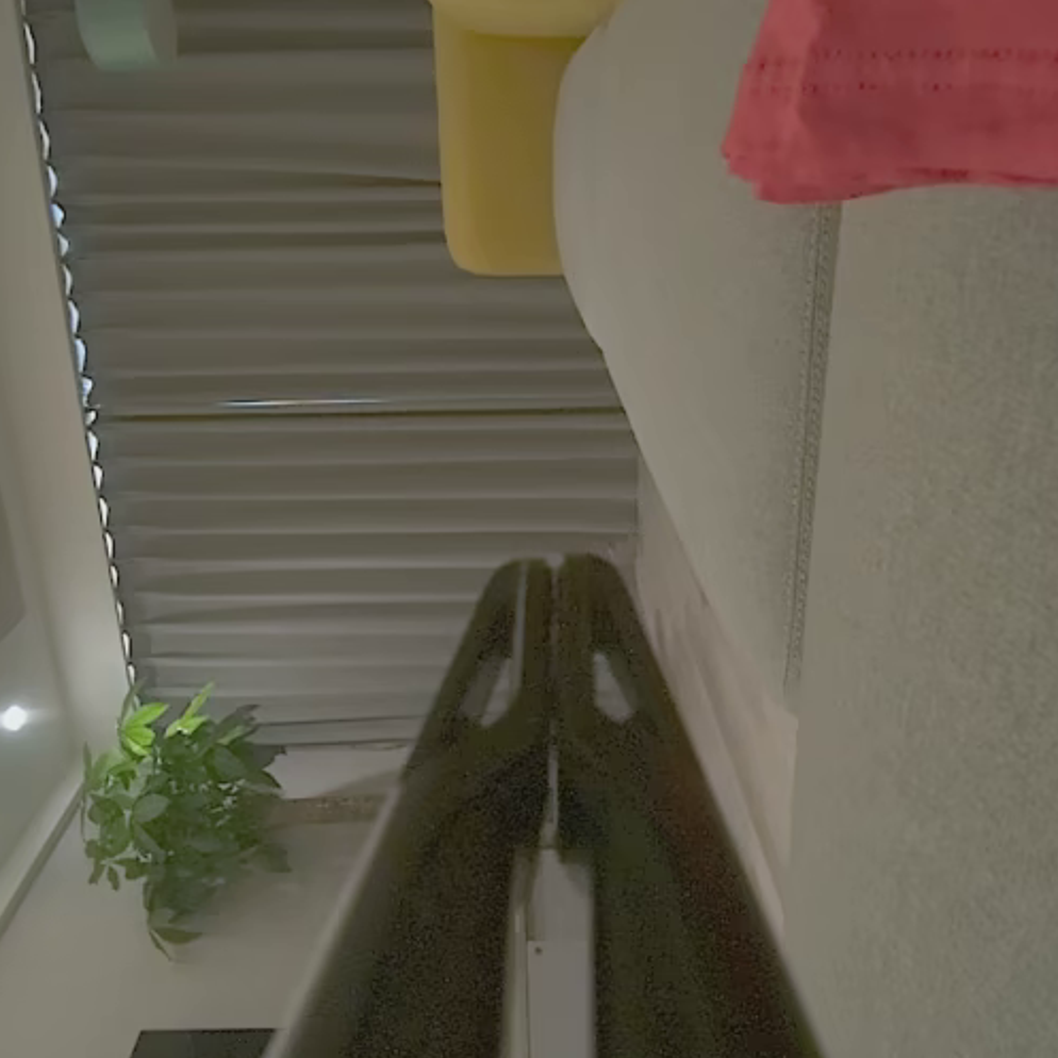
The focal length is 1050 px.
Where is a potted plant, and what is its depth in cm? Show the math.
Location: (177, 801)
Edge pixels: (91, 871), (259, 743)
Size in the image = √((259 - 91)² + (871 - 743)²) = 211 px
Physical size ≈ 66.7 cm
Depth = focal length · physical size / size in the image = 1050 · 66.7 / 211 = 331.9 cm
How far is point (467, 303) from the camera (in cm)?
376.2
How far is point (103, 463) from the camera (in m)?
3.919
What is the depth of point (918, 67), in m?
0.169
